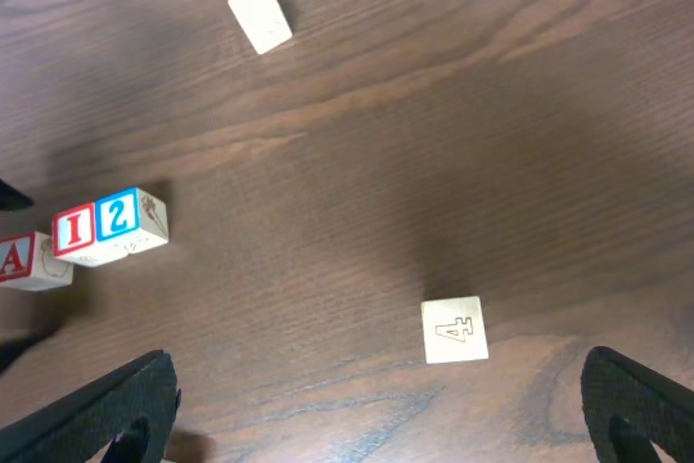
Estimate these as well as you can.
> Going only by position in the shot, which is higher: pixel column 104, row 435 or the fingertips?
The fingertips are higher in the shot.
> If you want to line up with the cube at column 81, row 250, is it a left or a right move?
Looks like left.
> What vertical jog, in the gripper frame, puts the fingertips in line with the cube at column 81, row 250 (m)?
The gripper's vertical error to the cube at column 81, row 250, expressed in its own frame, is 0.046 metres down.
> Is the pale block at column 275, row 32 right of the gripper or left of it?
Left!
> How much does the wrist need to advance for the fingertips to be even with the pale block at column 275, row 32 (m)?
0.264 metres along the approach axis.
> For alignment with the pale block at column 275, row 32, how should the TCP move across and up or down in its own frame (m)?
Move the gripper 0.073 metres left and 0.076 metres up.
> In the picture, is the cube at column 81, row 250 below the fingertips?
No.
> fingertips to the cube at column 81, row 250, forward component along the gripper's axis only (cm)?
About 15.3 centimetres.
